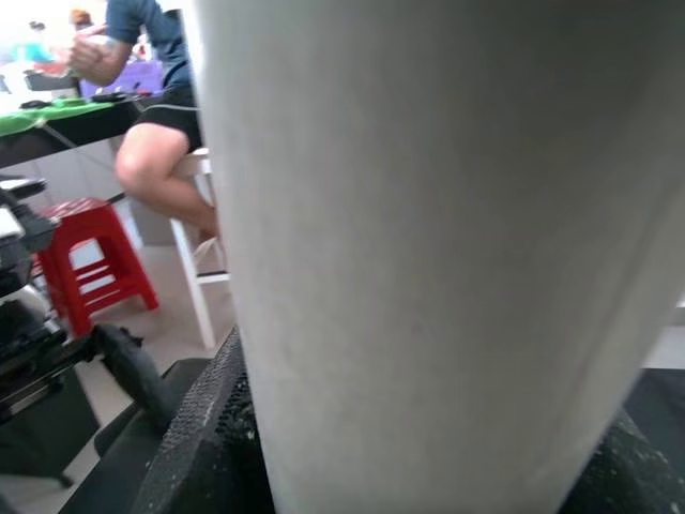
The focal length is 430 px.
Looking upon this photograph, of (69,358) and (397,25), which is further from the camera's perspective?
(69,358)

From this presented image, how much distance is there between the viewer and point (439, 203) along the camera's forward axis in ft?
0.14

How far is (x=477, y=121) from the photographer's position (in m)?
0.04

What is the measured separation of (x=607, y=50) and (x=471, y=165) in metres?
0.01

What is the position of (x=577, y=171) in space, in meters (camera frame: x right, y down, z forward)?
(0.022, -0.008, 0.040)

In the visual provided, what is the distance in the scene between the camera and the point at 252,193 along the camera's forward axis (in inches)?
1.93

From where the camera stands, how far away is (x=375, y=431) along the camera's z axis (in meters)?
0.06

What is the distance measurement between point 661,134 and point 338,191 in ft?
0.10

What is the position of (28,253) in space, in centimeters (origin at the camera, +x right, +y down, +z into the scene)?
(-15.9, 0.0, 21.8)

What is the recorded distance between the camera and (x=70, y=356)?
26.4cm

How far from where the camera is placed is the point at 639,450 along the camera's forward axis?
6.2 cm

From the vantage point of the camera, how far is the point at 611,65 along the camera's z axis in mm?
36

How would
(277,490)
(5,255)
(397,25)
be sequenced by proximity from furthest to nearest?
(5,255), (277,490), (397,25)

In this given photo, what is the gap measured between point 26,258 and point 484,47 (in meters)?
0.25

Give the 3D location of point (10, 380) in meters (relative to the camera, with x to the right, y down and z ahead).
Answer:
(-0.189, 0.072, 0.244)

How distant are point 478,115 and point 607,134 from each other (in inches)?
0.46

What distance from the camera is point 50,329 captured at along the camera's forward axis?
0.808ft

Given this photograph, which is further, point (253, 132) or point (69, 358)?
point (69, 358)

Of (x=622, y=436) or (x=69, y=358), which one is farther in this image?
(x=69, y=358)

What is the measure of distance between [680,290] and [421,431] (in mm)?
35

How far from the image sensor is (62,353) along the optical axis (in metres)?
0.26

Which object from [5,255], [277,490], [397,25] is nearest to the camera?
[397,25]

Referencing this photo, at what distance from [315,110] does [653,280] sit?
0.134ft
